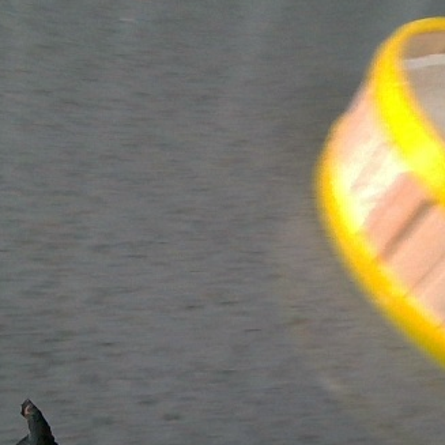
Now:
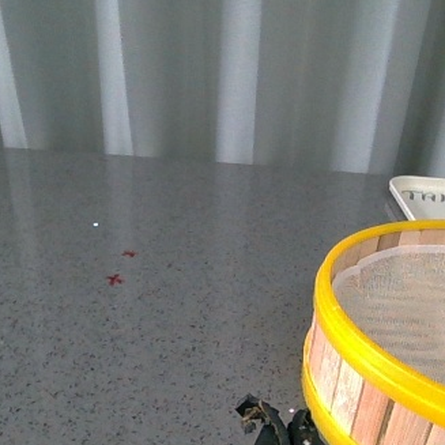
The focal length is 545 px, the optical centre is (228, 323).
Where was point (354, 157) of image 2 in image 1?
out of view
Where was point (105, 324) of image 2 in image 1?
[111, 36]
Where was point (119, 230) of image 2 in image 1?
out of view
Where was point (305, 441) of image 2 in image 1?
on the gripper
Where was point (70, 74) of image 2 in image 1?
out of view
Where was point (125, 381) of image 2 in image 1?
[124, 104]
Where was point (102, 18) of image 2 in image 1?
out of view
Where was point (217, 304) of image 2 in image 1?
[244, 58]
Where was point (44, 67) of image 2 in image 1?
out of view
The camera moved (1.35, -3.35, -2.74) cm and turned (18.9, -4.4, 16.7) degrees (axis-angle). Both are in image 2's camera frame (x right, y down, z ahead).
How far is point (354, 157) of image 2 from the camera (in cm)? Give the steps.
Match in image 1: out of view, so can't triangulate
Estimated depth ≈ 69.6 cm
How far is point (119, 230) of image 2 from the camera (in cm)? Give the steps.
Match in image 1: out of view, so can't triangulate
Estimated depth ≈ 50.2 cm
